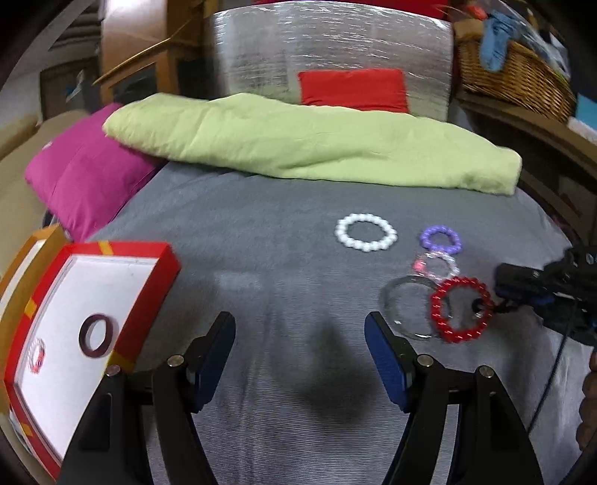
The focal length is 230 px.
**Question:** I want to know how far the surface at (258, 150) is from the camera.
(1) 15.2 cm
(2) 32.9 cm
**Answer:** (2)

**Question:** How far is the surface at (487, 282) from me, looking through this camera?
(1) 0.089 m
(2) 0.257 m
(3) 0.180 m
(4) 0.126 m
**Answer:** (3)

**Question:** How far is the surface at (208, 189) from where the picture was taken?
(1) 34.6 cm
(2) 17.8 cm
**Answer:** (1)

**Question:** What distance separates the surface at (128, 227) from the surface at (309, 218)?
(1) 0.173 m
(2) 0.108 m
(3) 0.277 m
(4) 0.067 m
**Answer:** (3)

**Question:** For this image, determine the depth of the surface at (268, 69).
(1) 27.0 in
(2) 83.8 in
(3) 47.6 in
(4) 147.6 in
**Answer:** (1)

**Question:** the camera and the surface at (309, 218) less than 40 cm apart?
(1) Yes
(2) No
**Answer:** (1)

